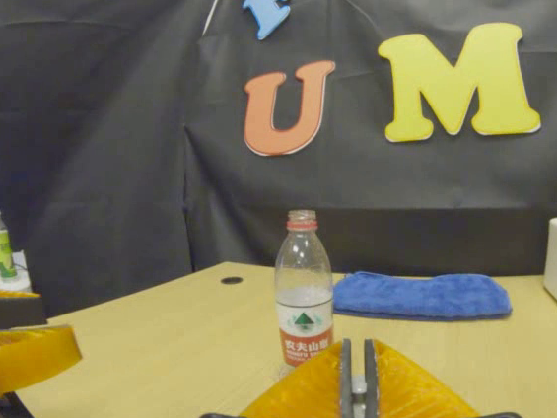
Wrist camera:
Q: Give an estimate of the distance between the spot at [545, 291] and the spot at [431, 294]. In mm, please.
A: 248 mm
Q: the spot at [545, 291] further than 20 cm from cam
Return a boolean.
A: true
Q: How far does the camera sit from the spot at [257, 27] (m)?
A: 0.984 m
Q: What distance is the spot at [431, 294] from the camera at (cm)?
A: 50.0 cm
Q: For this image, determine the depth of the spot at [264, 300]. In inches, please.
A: 24.6 in
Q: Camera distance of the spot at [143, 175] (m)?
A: 0.989 m
